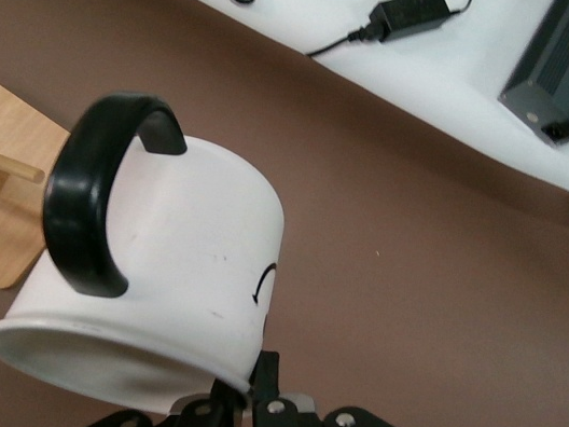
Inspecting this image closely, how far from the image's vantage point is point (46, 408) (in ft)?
1.24

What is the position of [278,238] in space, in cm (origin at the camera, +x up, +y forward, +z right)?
(-1.0, 16.6, -0.2)

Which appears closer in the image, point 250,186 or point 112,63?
point 250,186

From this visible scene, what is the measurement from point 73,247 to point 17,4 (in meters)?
0.47

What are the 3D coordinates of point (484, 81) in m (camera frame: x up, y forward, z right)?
(0.194, 0.616, 0.293)

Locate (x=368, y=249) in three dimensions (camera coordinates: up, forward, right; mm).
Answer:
(-43, 502, 100)

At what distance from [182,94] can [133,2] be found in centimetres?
12.0

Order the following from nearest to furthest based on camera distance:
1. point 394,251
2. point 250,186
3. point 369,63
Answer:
1. point 250,186
2. point 394,251
3. point 369,63

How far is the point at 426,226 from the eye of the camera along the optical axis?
53.1cm

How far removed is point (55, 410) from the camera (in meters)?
0.38

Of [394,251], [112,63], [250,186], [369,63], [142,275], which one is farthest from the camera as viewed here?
[369,63]

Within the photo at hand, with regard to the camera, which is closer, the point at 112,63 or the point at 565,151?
the point at 112,63

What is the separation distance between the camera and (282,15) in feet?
1.76

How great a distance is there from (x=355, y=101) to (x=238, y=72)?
0.494ft

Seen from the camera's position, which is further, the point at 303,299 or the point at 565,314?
the point at 565,314

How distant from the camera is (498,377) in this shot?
0.52 meters

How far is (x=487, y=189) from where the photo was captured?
57.0cm

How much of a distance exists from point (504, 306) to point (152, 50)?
1.765ft

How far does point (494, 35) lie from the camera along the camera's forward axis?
0.64m

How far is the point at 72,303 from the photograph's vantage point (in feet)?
0.37

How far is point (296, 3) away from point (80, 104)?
0.30m

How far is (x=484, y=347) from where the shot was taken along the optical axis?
0.53m

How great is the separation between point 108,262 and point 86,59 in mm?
421
